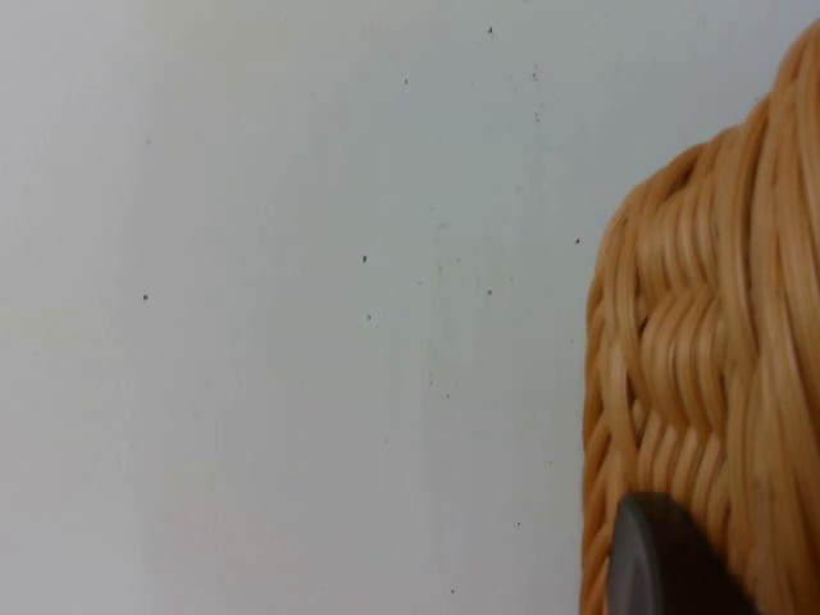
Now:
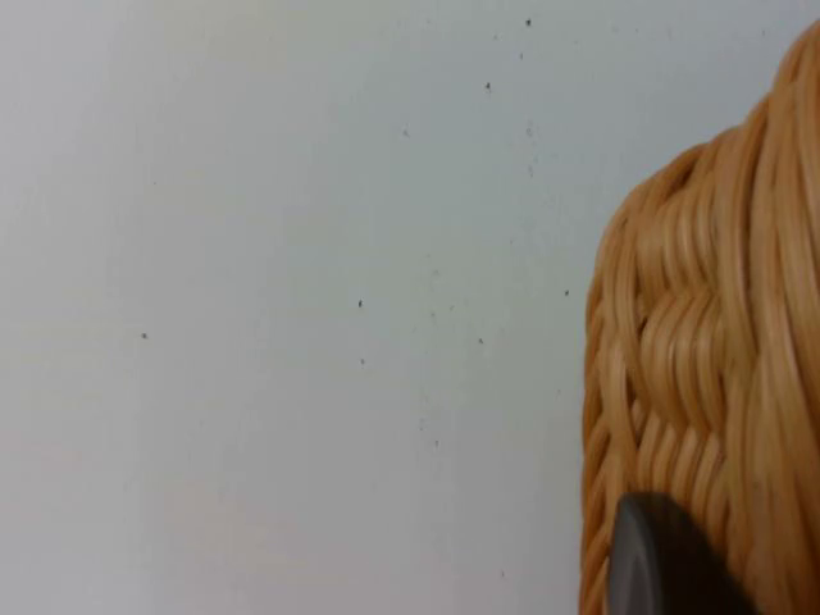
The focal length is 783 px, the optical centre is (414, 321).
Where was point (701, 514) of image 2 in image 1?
on the gripper
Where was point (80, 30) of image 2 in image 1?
out of view
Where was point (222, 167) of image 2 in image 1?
[217, 121]
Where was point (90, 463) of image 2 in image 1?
[98, 427]
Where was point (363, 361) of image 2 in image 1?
[370, 317]
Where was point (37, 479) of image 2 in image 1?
[45, 445]
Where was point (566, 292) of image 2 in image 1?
[576, 241]
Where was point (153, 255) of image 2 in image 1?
[150, 214]
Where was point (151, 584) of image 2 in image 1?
[166, 546]
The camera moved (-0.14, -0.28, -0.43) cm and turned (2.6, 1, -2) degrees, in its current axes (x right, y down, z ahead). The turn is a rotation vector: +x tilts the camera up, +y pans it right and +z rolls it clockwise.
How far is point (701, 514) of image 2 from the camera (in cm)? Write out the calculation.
Match in image 1: it moves with the camera, so can't triangulate
Depth ≈ 10.4 cm
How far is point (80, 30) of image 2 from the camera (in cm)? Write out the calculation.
Match in image 1: out of view, so can't triangulate
Depth ≈ 17.5 cm
